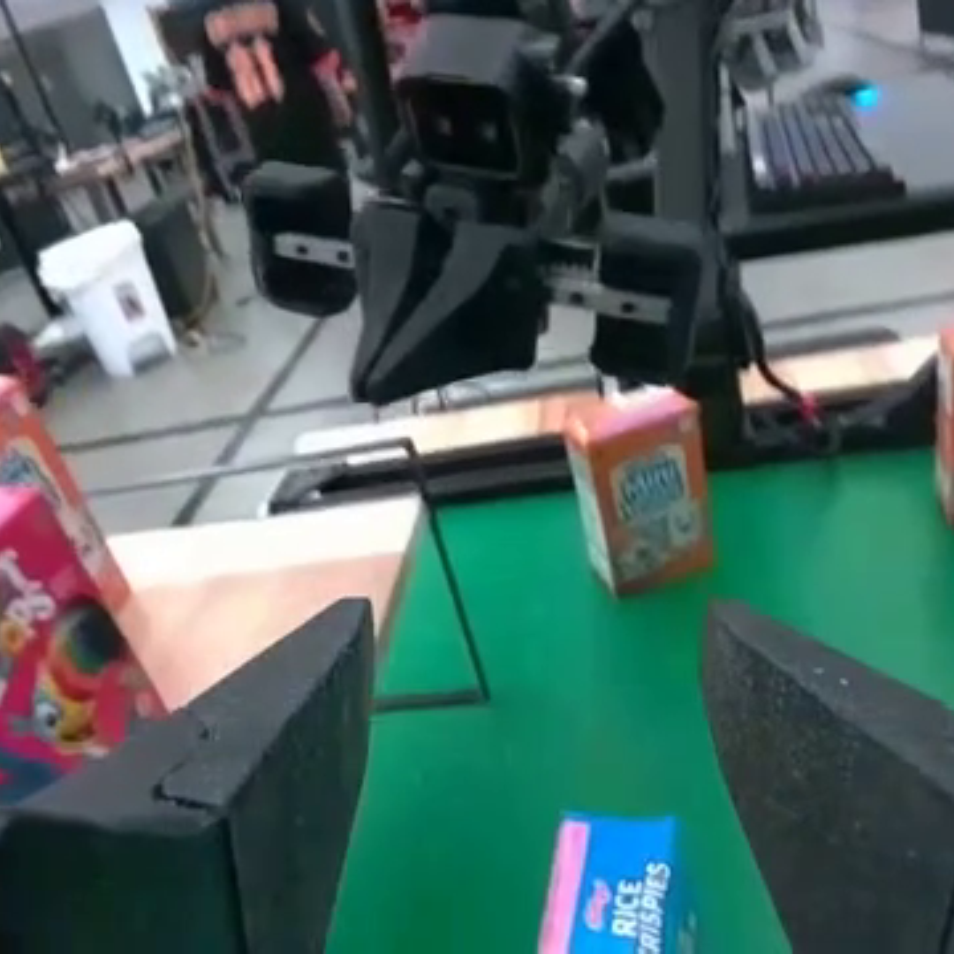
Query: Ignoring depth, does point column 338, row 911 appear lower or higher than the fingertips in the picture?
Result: Lower.
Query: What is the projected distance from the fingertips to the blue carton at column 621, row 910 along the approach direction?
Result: Roughly 98 millimeters.
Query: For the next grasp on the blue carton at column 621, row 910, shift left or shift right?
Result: Right.
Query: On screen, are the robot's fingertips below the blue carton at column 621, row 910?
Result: No.
